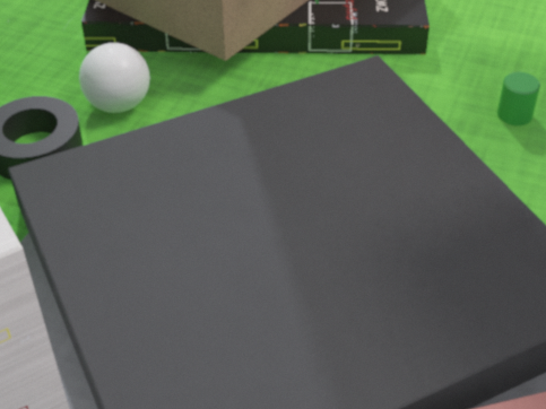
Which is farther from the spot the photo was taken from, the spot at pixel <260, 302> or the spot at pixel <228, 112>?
The spot at pixel <228, 112>.
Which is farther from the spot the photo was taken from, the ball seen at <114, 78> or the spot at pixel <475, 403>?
The ball seen at <114, 78>.
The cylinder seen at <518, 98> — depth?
53.3 cm.
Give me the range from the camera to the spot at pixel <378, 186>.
46.7 cm.
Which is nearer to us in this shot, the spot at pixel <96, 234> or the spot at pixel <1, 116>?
The spot at pixel <96, 234>.
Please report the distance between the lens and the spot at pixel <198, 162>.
48.1 cm.
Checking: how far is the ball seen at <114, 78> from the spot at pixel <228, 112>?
7.5 cm.
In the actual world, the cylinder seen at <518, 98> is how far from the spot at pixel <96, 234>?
26.3 cm.
